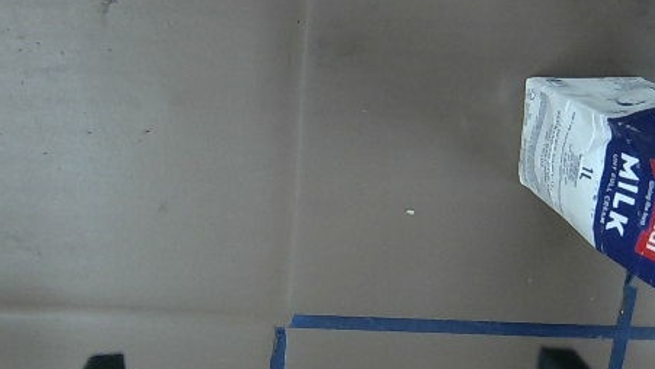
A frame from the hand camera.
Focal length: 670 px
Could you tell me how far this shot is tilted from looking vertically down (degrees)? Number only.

19

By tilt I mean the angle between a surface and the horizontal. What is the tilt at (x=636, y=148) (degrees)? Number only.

83

